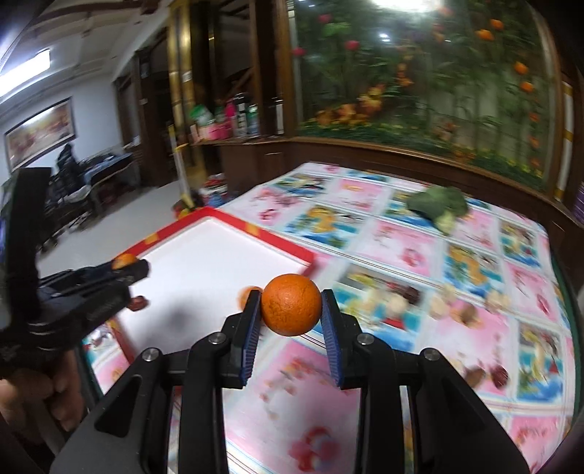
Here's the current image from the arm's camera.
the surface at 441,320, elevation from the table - 0.0cm
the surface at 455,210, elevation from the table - 4.0cm
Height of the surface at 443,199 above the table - 5.9cm
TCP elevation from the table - 10.9cm
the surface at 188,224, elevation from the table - 1.9cm
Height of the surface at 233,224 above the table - 1.8cm
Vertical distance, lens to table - 21.2cm
